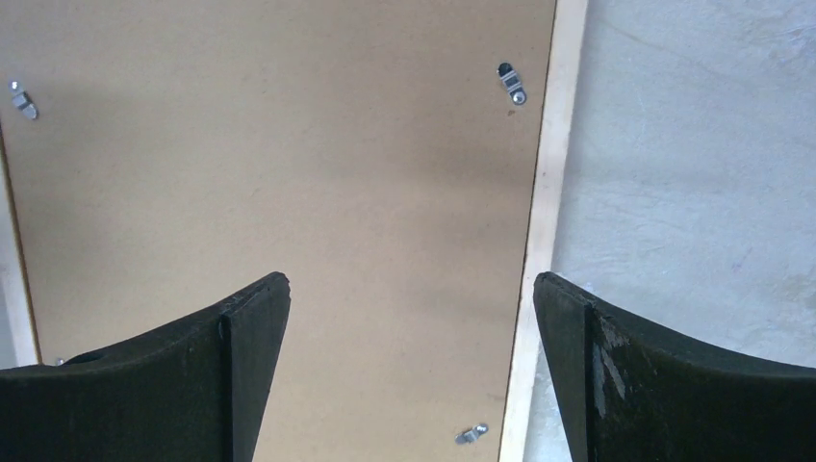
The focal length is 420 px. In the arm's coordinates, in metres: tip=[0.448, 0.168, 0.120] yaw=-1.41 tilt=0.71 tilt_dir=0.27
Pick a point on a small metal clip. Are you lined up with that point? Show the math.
Small metal clip: at (508, 76)
Going straight down, the gripper lands at: (428, 230)
Gap right in the image ≈ 0.044 m
Gap up in the image ≈ 0.087 m
Image right, in the arm's axes = (cos(yaw), sin(yaw)) = (cos(-1.41), sin(-1.41)) = (0.160, -0.987)
Image up, in the arm's axes = (-sin(yaw), cos(yaw)) = (0.987, 0.160)
Move = gap right × image right + gap up × image up = 0.044 × (0.160, -0.987) + 0.087 × (0.987, 0.160) = (0.093, -0.030) m
Goal = tip + move = (0.448, 0.168) + (0.093, -0.030) = (0.541, 0.138) m
Length of the move = √(0.093² + (-0.030)²) = 0.098 m
Lined up (within 0.02 m)? 0.098 ≥ 0.02, so no
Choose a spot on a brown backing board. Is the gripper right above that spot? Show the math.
Brown backing board: at (293, 137)
Going straight down, the gripper lands at: (428, 230)
Gap right in the image ≈ -0.079 m
Gap up in the image ≈ 0.054 m
Image right, in the arm's axes = (cos(yaw), sin(yaw)) = (cos(-1.41), sin(-1.41)) = (0.160, -0.987)
Image up, in the arm's axes = (-sin(yaw), cos(yaw)) = (0.987, 0.160)
Move = gap right × image right + gap up × image up = -0.079 × (0.160, -0.987) + 0.054 × (0.987, 0.160) = (0.041, 0.087) m
Goal = tip + move = (0.448, 0.168) + (0.041, 0.087) = (0.489, 0.255) m
Length of the move = √(0.041² + 0.087²) = 0.096 m
Lined up (within 0.02 m)? 0.096 ≥ 0.02, so no
